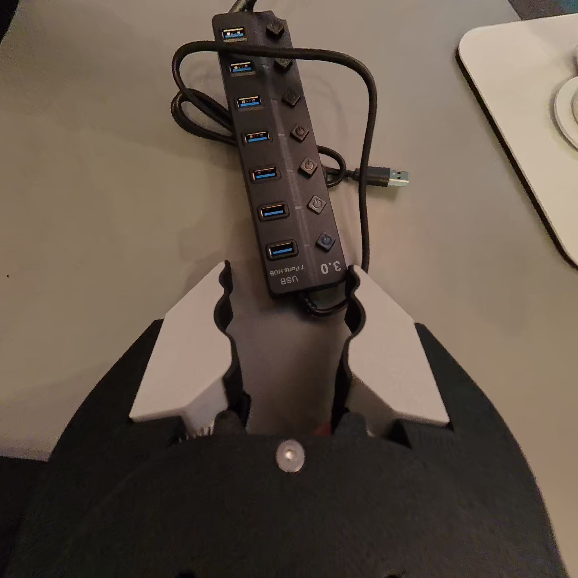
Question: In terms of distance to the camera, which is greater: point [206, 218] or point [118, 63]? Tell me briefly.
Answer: My answer is point [118, 63].

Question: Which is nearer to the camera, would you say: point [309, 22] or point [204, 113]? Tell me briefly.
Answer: point [204, 113]

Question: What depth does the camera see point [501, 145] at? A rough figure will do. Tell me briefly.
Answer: 18cm or so.

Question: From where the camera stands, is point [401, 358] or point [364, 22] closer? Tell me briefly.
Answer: That's point [401, 358].

